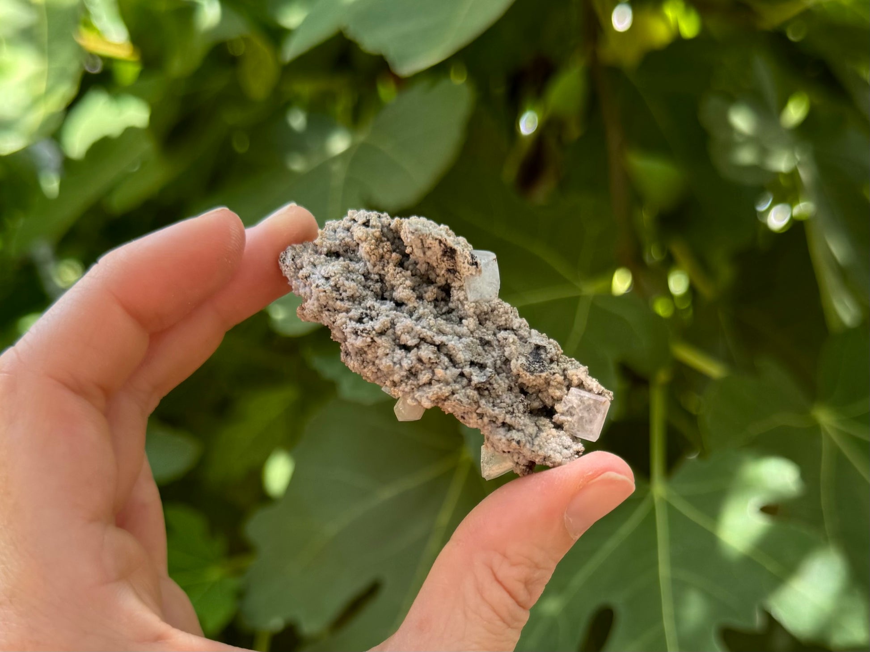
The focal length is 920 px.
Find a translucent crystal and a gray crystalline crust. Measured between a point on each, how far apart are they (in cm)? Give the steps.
Translucent crystal: at (584, 414), depth ≈ 16.0 cm
Gray crystalline crust: at (438, 333), depth ≈ 16.2 cm
Gap across the image ≈ 2.9 cm
Depth gap = 16.2 − 16.0 = 0.2 cm
Distance = √(gap across the image² + depth gap²) = √(2.9² + 0.2²) = 2.9 cm
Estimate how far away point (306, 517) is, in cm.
21.8
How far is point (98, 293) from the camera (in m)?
0.18
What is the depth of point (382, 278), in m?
0.17
